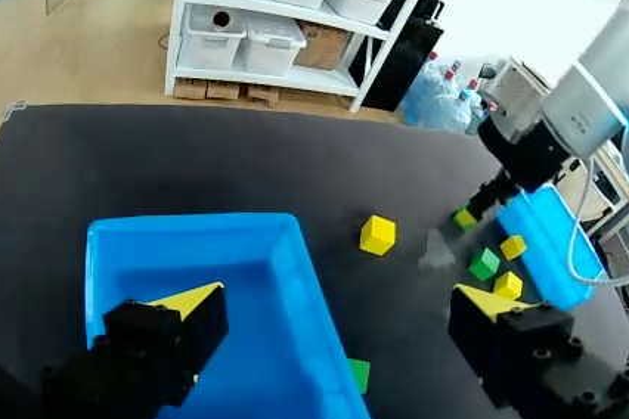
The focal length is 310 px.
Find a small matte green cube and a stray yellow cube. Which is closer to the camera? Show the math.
Small matte green cube: pixel (486, 264), depth ≈ 37.1 cm
Stray yellow cube: pixel (377, 236), depth ≈ 33.4 cm
Compare the depths: 33.4 < 37.1
Closer to the camera: stray yellow cube
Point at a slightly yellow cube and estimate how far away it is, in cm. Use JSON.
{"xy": [508, 286], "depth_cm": 36.0}
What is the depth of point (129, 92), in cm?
128.2
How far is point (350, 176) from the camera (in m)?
0.422
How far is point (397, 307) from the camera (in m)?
0.313
